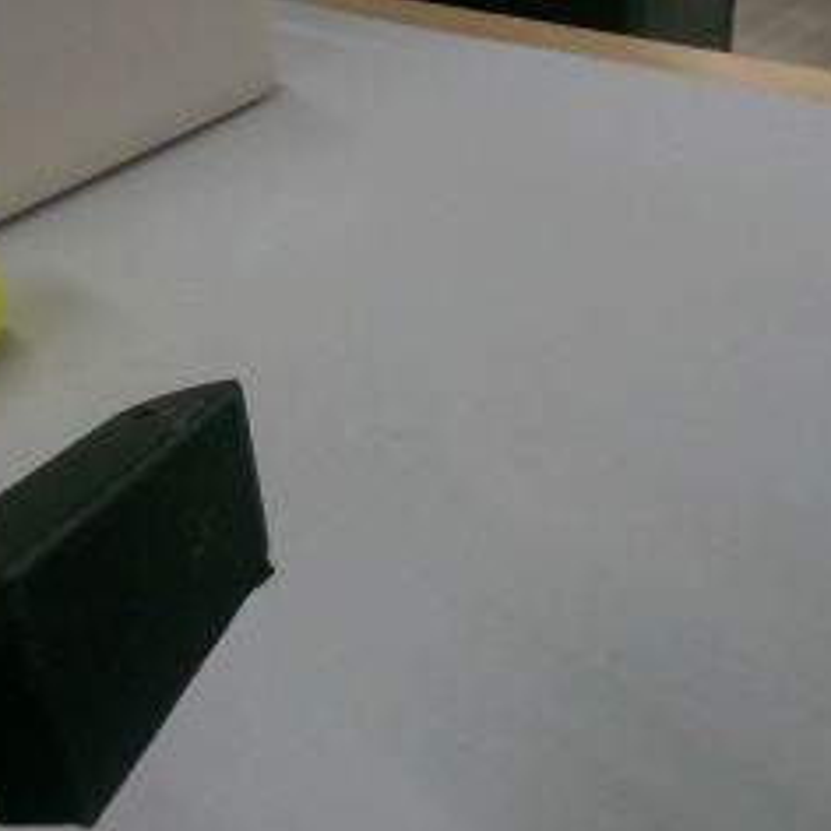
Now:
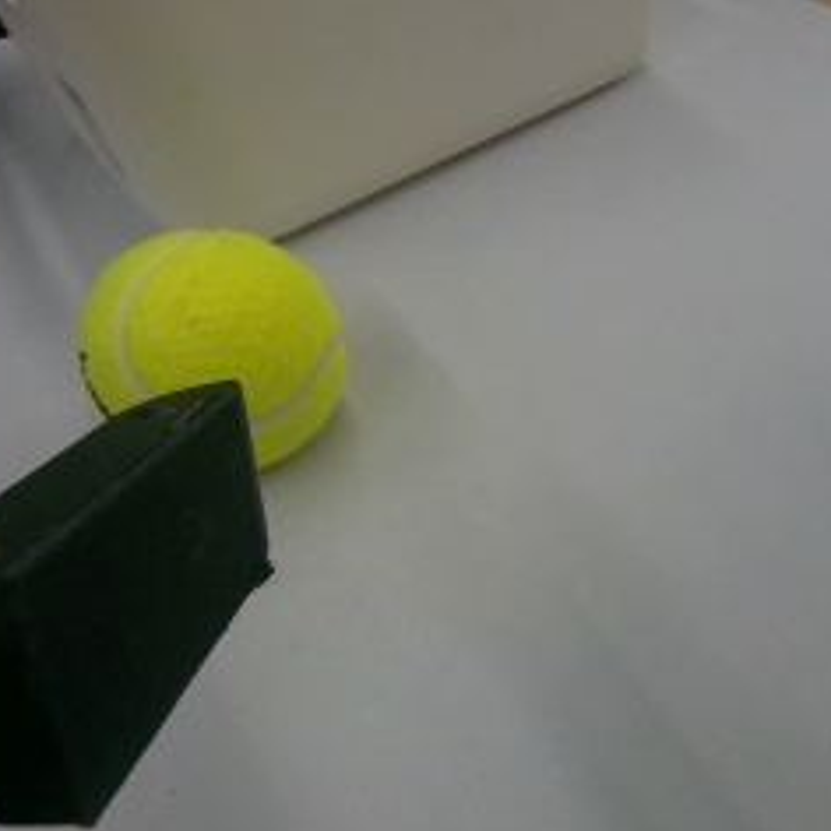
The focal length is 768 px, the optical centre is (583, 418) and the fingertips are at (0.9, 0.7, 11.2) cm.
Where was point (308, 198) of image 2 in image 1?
out of view
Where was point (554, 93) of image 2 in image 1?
[196, 110]
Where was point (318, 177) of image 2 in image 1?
out of view
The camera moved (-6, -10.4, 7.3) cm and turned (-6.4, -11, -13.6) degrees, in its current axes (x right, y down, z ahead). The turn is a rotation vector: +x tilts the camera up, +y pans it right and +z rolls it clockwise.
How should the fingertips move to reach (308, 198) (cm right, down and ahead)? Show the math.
Same point in image 1: out of view, so can't triangulate
Depth by eye ≈ 28.4 cm
Right of the camera = (x - centre x) × depth / focal length = (308 - 583) × 28.4 / 768 = -10.2 cm
Down from the camera = (y - centre y) × depth / focal length = (198 - 418) × 28.4 / 768 = -8.1 cm
From the fingertips = (right, down, depth) - fingertips = (-10.2, -8.1, 28.4) - (0.9, 0.7, 11.2) = (-11.1, -8.8, 17.2) cm
Between the fingers? no
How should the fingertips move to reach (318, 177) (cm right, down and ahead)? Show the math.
Same point in image 1: out of view, so can't triangulate
Depth by eye ≈ 28.1 cm
Right of the camera = (x - centre x) × depth / focal length = (318 - 583) × 28.1 / 768 = -9.7 cm
Down from the camera = (y - centre y) × depth / focal length = (177 - 418) × 28.1 / 768 = -8.8 cm
From the fingertips = (right, down, depth) - fingertips = (-9.7, -8.8, 28.1) - (0.9, 0.7, 11.2) = (-10.6, -9.5, 16.9) cm
Between the fingers? no
